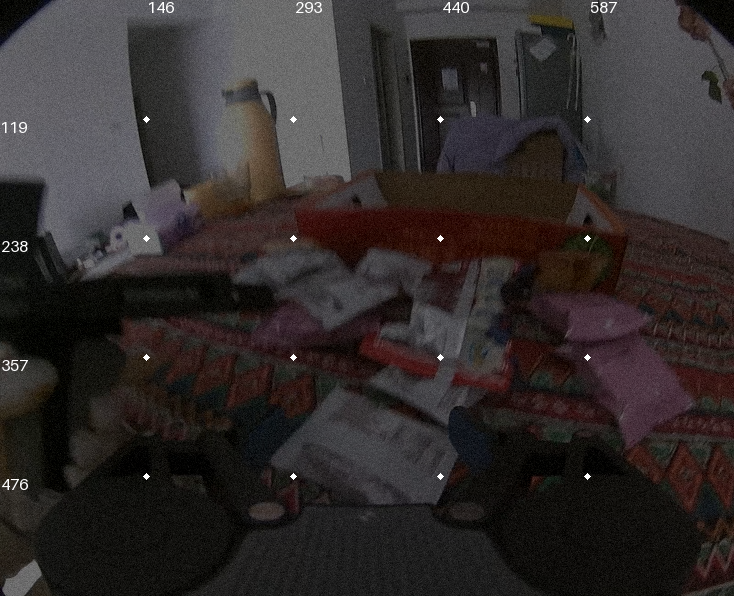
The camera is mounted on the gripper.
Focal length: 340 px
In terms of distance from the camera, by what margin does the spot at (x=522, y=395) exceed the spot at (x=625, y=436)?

0.047 meters

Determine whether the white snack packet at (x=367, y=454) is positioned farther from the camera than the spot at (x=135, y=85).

nope

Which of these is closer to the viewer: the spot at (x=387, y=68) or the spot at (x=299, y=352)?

the spot at (x=299, y=352)

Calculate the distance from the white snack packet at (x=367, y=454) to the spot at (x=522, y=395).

0.100 meters

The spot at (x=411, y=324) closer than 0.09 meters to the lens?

nope

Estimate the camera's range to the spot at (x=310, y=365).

0.234 meters

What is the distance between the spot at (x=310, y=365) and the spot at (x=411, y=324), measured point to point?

0.076 meters

